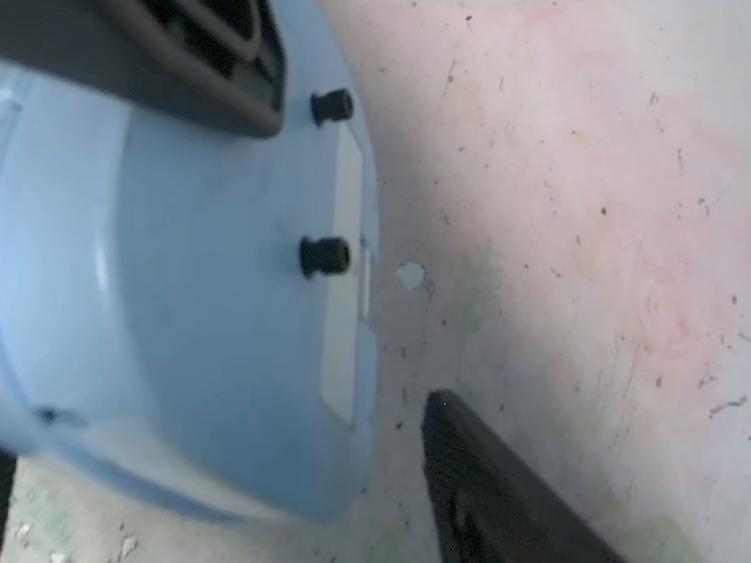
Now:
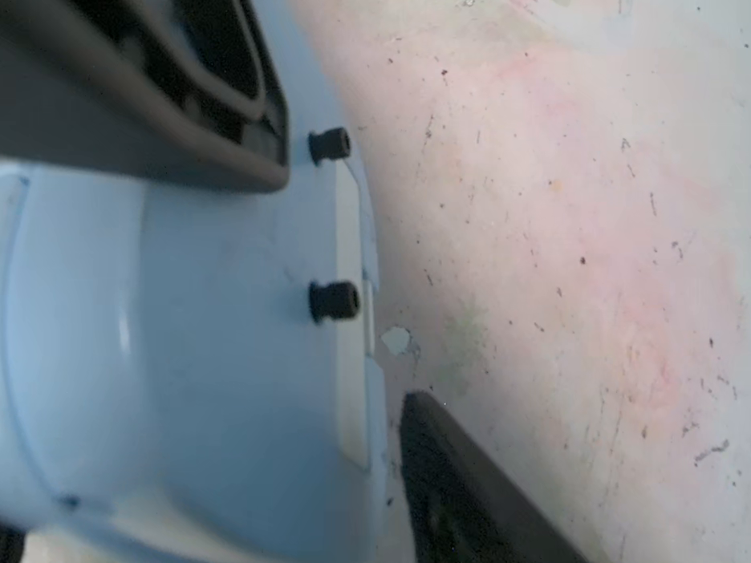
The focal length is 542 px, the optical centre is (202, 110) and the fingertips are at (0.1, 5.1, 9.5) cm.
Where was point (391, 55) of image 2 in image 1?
out of view
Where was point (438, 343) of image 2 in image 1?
[452, 281]
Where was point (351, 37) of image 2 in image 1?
out of view
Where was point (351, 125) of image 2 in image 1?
[368, 71]
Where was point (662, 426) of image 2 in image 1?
[678, 376]
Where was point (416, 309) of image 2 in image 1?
[430, 247]
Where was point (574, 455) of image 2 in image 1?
[586, 398]
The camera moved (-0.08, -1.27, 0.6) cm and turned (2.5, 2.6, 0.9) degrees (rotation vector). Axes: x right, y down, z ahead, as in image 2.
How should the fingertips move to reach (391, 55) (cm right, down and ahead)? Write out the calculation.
In image 1: out of view, so can't triangulate
Estimated depth ≈ 21.4 cm
Right of the camera ≈ 7.5 cm
Down from the camera ≈ -2.0 cm
From the fingertips = (right, down, depth) - fingertips = (7.5, -2.0, 21.4) - (0.1, 5.1, 9.5) = (7.4, -7.1, 11.9) cm
Would closing now pinch that exact spot? no
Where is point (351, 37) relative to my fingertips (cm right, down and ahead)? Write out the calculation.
In image 1: out of view, so can't triangulate
Estimated depth ≈ 20.7 cm
Right of the camera ≈ 5.7 cm
Down from the camera ≈ -2.6 cm
From the fingertips = (right, down, depth) - fingertips = (5.7, -2.6, 20.7) - (0.1, 5.1, 9.5) = (5.6, -7.7, 11.2) cm
Would closing now pinch that exact spot? no
